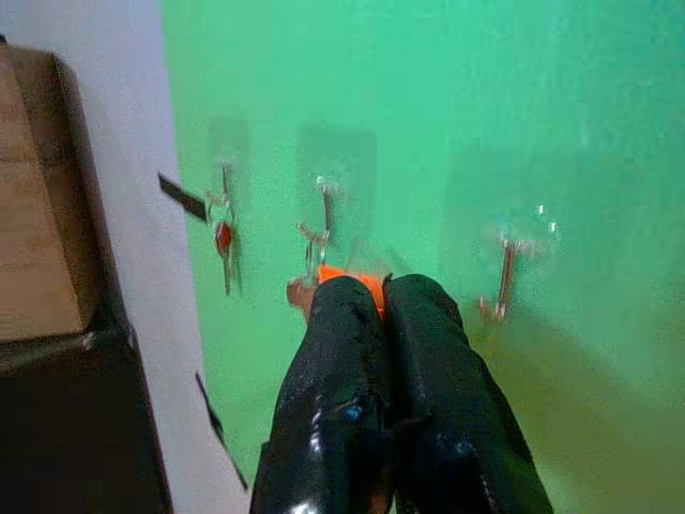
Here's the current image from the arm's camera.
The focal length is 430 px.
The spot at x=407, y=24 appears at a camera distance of 121 millimetres.
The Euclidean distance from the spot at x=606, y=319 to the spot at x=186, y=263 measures 322 millimetres.
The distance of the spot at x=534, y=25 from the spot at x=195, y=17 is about 196 millimetres.
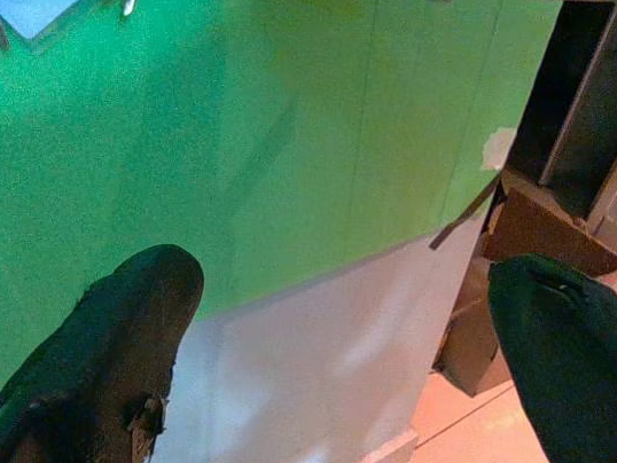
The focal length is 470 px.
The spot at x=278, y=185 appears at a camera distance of 319 millimetres.
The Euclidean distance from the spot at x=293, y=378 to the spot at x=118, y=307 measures 462 millimetres.
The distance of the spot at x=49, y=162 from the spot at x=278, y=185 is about 140 millimetres.
